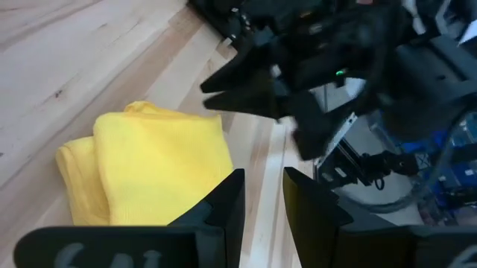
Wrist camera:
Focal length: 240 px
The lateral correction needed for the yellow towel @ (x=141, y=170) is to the left.
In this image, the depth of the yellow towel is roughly 0.22 m.
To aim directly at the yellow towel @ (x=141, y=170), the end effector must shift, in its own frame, down.
